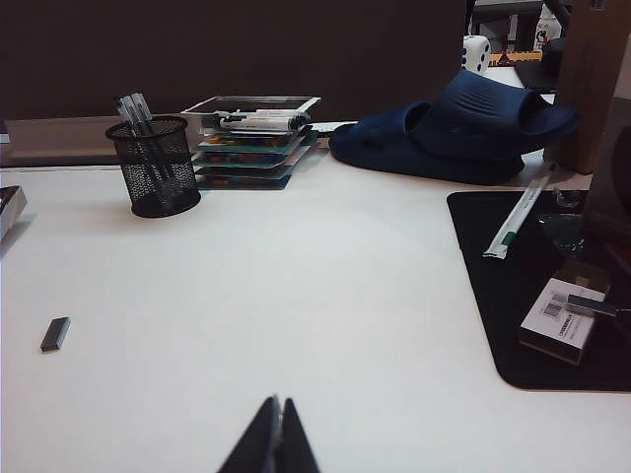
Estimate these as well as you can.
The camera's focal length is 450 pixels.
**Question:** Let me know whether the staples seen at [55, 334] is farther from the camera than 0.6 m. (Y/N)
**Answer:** N.

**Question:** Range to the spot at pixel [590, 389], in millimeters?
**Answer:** The camera is 273 mm from the spot at pixel [590, 389].

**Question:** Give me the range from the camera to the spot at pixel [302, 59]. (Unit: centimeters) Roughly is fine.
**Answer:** Estimated at 71 cm.

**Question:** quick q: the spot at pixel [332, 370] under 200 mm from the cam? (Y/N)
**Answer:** N.

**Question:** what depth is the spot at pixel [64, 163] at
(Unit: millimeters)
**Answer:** About 739 mm from the camera.

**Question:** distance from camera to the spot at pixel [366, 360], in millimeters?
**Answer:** About 309 mm.

